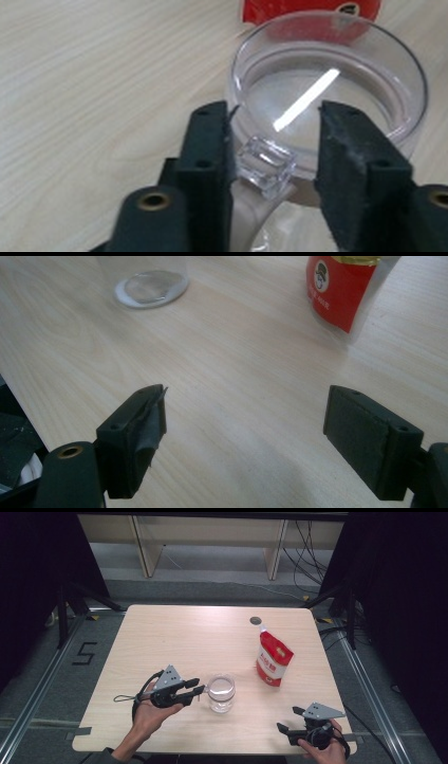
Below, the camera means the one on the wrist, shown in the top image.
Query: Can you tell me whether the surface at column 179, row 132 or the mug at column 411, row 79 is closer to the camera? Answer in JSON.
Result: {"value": "mug at column 411, row 79"}
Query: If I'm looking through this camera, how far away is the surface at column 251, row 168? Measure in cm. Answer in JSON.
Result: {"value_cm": 12.9}
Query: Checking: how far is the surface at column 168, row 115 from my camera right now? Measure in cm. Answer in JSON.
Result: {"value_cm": 28.9}
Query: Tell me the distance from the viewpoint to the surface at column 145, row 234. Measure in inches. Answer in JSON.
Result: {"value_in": 2.7}
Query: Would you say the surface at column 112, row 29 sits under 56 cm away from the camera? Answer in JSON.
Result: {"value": true}
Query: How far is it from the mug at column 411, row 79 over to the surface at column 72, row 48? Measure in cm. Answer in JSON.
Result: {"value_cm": 26.7}
